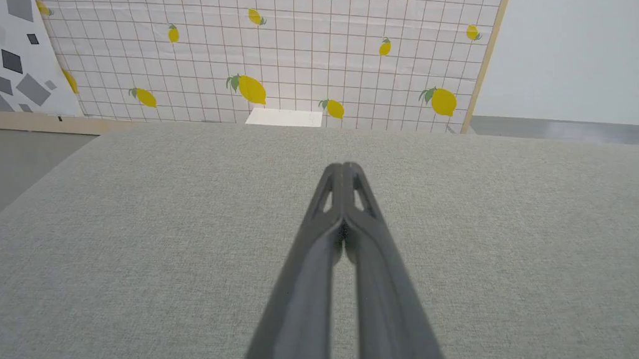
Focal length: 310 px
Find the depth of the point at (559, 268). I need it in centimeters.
24.9cm

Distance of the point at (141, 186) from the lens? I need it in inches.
13.0in

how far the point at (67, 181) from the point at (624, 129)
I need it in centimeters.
168.0cm

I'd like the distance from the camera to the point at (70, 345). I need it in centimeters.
20.7cm

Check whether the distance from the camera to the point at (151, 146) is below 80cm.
yes

